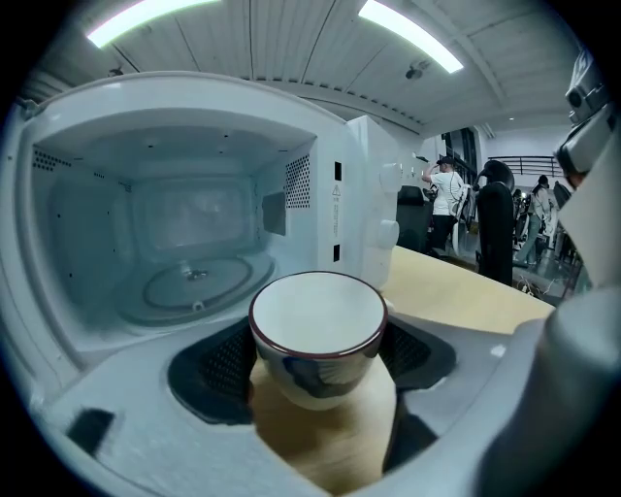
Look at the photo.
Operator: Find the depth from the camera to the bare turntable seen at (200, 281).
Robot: Roughly 17.0 centimetres from the viewpoint.
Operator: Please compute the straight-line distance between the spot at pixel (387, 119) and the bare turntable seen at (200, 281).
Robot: About 349.4 centimetres apart.
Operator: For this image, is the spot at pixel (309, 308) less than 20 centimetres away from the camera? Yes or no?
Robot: yes
